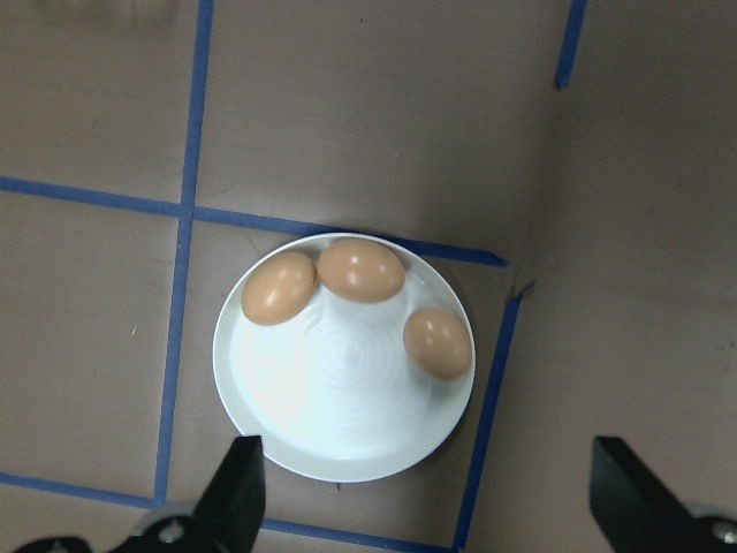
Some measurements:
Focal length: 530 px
Checking: how far is the spot at pixel x=150, y=508 from my camera right now in metres?
0.446 metres

So is the spot at pixel x=67, y=28 further from the camera than 0.21 metres, would you say?
Yes

Calculate the distance from the spot at pixel x=595, y=282 to the spot at pixel x=306, y=31. (in metres)
0.275 metres

Looking at this photo, what's the depth of the spot at pixel x=392, y=113 in metres?
0.378 metres

